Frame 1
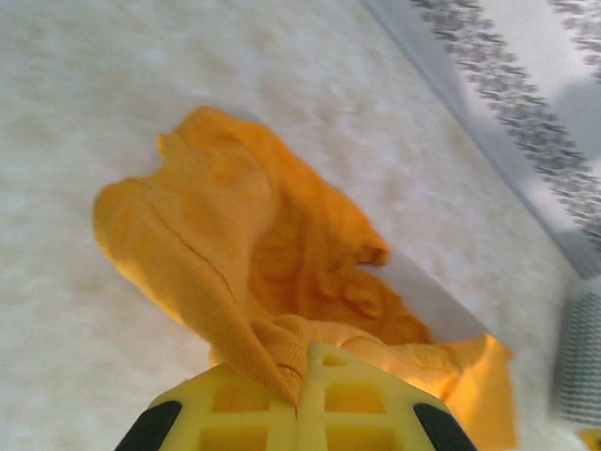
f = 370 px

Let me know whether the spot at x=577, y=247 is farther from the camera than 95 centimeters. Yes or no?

no

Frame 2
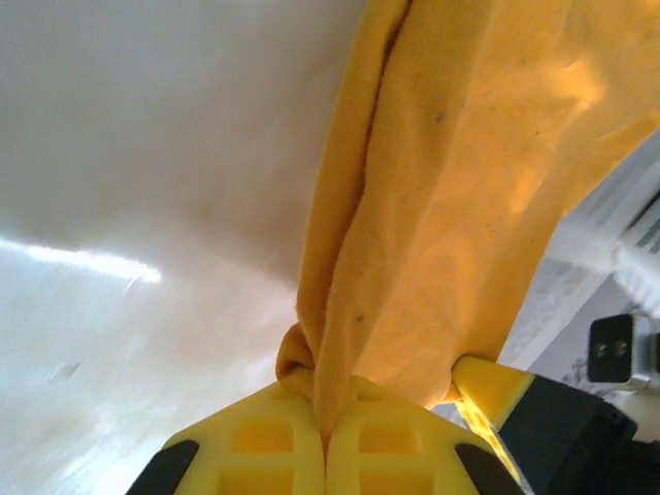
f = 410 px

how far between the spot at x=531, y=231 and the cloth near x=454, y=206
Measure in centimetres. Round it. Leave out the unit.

7

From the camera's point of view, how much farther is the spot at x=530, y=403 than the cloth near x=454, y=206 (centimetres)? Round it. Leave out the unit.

5

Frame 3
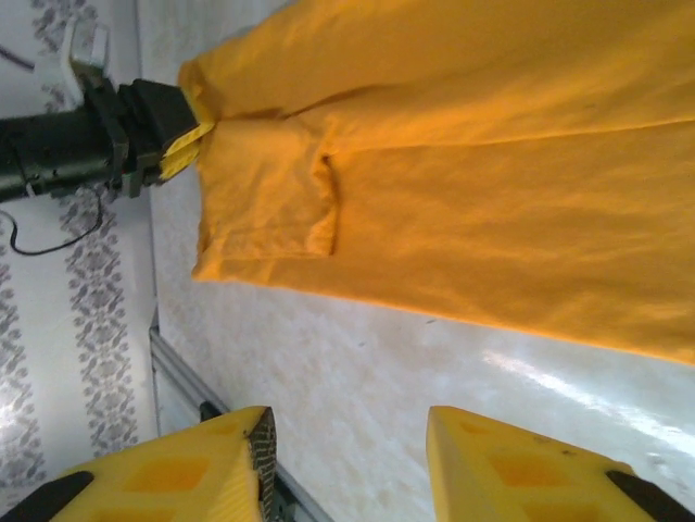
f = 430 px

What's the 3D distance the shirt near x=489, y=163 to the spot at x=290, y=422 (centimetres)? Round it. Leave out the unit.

30

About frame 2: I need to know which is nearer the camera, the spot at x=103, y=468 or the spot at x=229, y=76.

spot at x=229, y=76

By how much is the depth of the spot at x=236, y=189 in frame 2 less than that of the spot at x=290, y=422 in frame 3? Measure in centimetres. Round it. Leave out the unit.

29

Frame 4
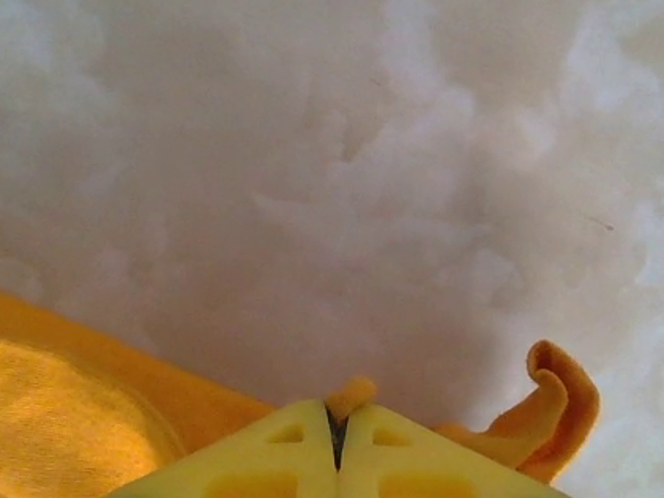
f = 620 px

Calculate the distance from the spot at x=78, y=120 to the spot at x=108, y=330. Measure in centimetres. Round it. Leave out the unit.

5

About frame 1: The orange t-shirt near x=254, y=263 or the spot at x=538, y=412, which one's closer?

orange t-shirt near x=254, y=263

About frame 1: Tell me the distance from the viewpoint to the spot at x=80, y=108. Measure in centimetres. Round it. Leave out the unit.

30

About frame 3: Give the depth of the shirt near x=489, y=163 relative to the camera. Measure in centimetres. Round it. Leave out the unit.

21

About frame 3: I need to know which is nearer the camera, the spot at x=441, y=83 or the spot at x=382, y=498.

spot at x=441, y=83

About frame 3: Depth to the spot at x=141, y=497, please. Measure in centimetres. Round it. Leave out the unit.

6

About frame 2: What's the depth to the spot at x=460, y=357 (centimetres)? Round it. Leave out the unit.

22

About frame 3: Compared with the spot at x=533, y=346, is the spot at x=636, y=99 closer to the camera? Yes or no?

yes

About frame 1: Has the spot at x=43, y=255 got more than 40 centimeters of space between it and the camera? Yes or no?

no

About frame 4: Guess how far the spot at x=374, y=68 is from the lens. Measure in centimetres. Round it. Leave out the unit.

14

